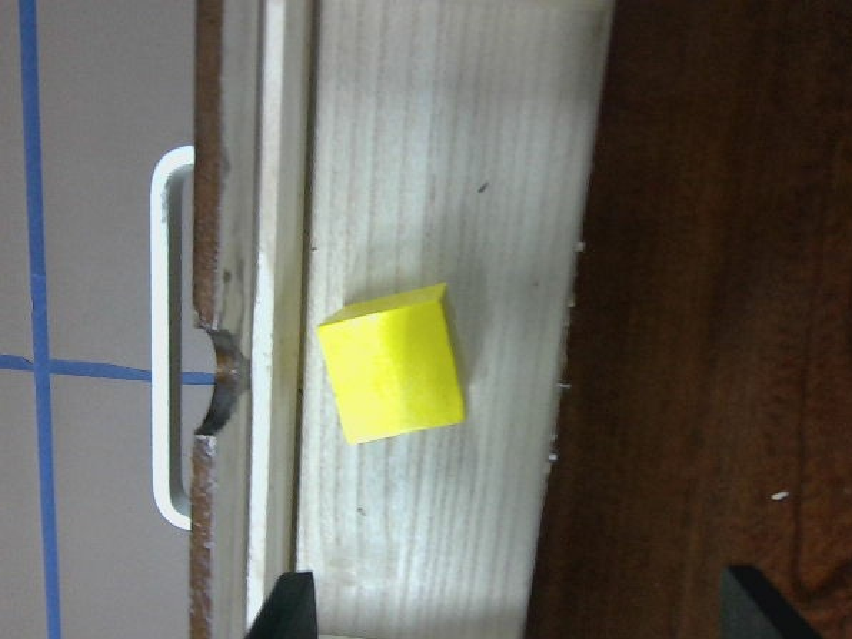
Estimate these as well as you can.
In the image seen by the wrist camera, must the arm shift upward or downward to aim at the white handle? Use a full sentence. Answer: Going by the hand-eye camera, the hand must shift toward the white handle up.
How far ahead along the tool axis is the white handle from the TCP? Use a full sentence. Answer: Along the gripper's pointing direction, the white handle lies ahead of the fingertips by 11.4 cm.
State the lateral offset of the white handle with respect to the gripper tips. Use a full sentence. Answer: The horizontal offset in the image from the tool tip to the white handle is 12.9 cm to the left.
